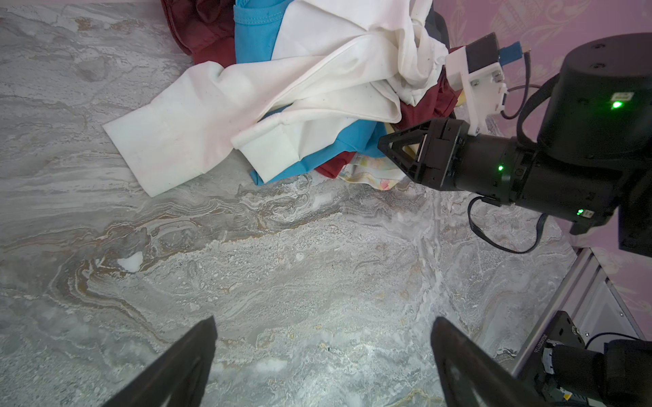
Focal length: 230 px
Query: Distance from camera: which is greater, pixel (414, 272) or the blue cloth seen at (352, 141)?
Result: The more distant is pixel (414, 272).
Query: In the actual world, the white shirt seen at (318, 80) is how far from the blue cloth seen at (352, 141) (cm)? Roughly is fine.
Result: Roughly 8 cm.
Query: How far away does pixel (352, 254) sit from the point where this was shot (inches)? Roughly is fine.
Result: Looks like 13 in.
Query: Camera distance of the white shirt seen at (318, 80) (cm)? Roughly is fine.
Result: The white shirt seen at (318, 80) sits about 26 cm away.
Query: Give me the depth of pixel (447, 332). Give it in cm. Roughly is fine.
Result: It's roughly 8 cm from the lens.
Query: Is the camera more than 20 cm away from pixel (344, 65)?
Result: Yes
